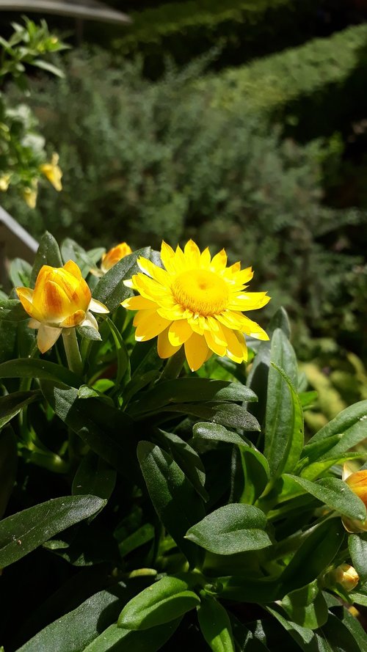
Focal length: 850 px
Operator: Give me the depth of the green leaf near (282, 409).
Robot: 30.5 cm.
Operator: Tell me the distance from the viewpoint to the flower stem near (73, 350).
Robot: 28.9 cm.
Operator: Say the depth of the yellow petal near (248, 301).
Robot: 29.3 cm.
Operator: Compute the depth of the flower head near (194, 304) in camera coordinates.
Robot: 27.4 cm.
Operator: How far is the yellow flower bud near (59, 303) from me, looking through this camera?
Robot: 26.6 cm.
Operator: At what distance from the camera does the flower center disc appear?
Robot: 27.6 cm.
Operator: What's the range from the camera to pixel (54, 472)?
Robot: 31.6 cm.
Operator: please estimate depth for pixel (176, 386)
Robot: 28.8 cm.
